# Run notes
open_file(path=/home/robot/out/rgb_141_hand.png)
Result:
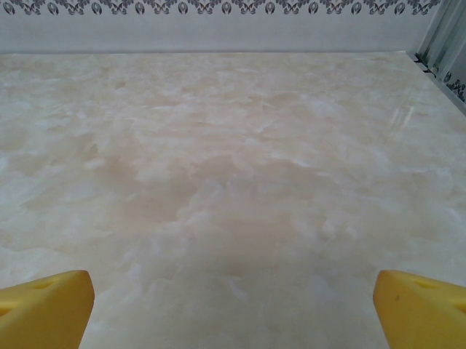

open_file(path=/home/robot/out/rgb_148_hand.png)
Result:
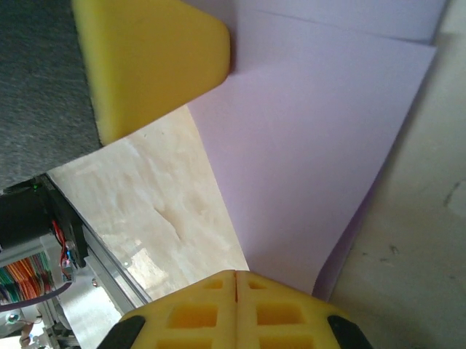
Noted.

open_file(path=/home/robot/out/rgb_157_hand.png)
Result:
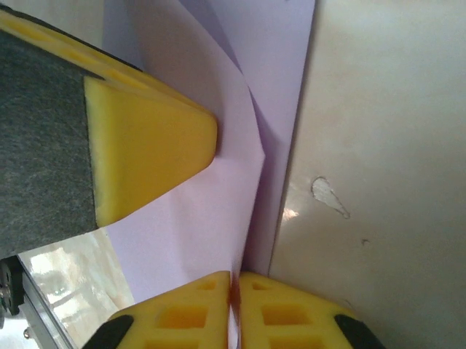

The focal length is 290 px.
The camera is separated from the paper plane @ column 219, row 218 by 9.6cm.
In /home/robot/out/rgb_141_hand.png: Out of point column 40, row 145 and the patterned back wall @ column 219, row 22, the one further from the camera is the patterned back wall @ column 219, row 22.
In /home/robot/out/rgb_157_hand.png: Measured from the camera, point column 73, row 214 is 6.7cm away.
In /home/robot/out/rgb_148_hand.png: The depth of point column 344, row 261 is 7.3cm.
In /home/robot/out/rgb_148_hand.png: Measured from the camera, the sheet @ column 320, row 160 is 6.9cm away.
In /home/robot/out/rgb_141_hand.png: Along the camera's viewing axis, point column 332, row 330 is 15.7cm out.
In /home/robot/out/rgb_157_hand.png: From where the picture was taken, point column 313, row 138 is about 7.1cm away.
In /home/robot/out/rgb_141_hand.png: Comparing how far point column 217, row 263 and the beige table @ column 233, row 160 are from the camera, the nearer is point column 217, row 263.
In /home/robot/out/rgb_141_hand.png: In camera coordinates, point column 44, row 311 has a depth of 7.1cm.
